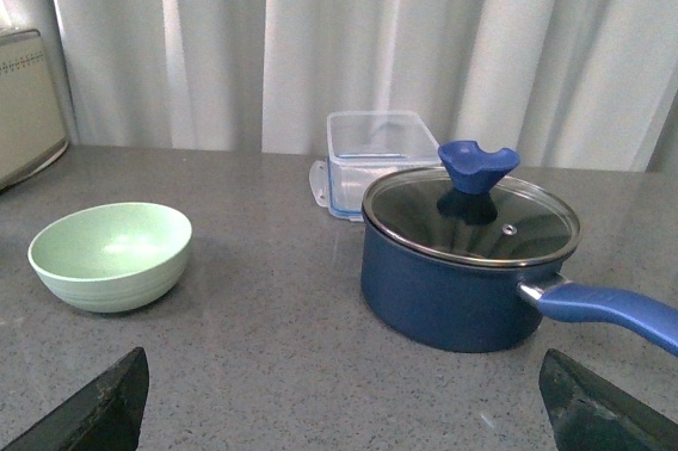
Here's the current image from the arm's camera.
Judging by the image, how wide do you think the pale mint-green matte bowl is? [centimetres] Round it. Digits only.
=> 12
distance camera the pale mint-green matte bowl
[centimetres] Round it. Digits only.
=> 46
